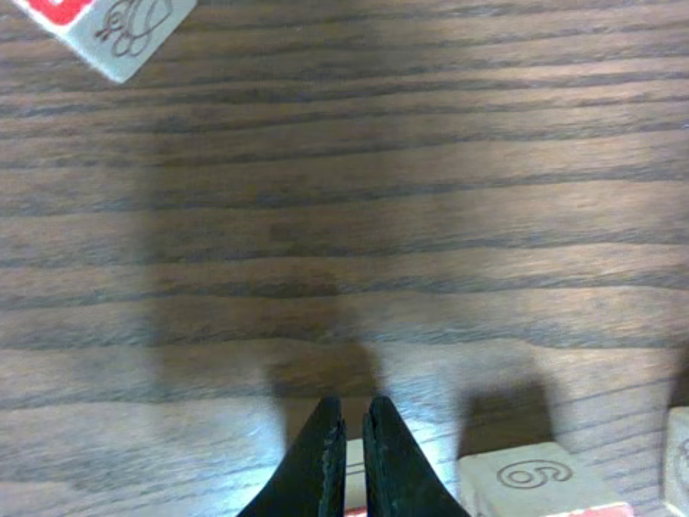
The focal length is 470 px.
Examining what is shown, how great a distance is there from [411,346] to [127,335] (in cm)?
7.1

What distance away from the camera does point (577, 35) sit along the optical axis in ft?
0.40

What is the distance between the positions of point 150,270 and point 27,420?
0.05 metres

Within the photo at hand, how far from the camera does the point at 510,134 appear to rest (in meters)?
0.12

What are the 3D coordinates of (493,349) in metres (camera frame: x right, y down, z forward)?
(0.040, 0.025, 0.125)

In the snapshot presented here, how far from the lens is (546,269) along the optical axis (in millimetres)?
126

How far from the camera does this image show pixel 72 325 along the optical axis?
4.43 inches

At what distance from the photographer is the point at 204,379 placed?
11.7 cm

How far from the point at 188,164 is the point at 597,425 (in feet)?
0.43

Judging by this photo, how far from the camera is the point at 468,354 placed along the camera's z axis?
124 mm

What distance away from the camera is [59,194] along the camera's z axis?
111mm

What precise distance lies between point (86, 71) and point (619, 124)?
0.14 m

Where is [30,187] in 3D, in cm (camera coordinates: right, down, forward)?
(-7.4, -1.7, 11.0)

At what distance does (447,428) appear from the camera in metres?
0.12

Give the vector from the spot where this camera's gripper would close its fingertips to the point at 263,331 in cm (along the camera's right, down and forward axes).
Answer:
(-2.1, -1.5, 2.3)

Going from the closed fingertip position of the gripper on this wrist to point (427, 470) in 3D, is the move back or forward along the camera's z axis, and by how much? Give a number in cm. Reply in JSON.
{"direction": "back", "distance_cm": 2.8}

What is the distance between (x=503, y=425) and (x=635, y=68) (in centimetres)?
10.4

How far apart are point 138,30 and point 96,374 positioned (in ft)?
0.26

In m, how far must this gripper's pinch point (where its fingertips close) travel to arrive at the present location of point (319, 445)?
0.02

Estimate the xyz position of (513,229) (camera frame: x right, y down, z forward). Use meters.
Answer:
(0.045, -0.008, 0.124)

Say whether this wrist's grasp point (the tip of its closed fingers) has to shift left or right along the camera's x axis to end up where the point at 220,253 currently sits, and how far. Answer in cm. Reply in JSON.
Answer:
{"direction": "left", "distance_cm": 3.1}

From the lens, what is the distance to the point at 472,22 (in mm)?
120
